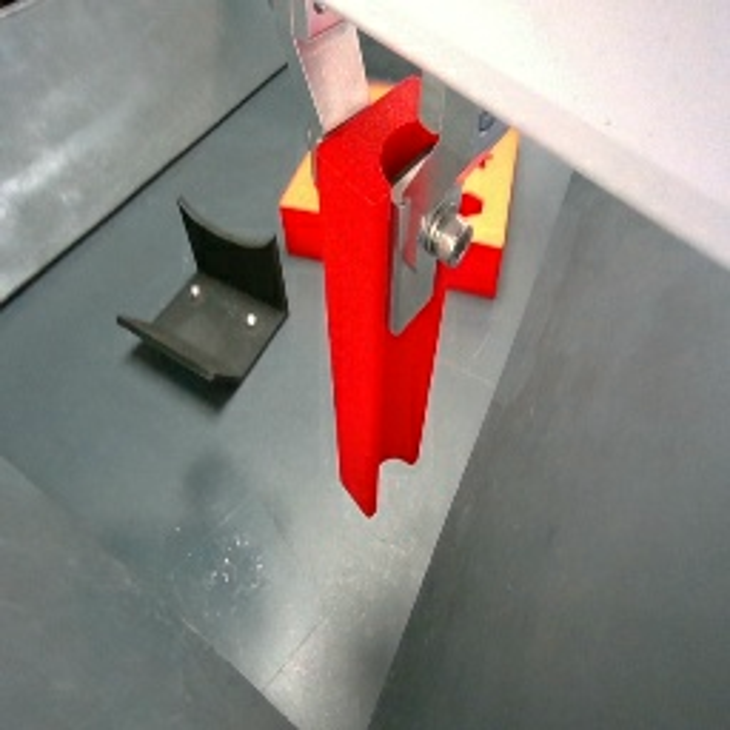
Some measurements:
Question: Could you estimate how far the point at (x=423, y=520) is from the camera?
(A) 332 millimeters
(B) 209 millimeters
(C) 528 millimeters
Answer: (A)

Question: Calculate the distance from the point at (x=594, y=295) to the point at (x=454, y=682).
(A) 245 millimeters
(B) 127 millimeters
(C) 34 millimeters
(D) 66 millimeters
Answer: (A)

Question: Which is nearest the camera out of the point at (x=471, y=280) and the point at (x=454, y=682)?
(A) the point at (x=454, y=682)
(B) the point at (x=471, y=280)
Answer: (A)

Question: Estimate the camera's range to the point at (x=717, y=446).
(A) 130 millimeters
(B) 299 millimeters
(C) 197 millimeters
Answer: (C)

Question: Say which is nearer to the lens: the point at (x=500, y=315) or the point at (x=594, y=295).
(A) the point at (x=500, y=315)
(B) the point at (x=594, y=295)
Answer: (B)

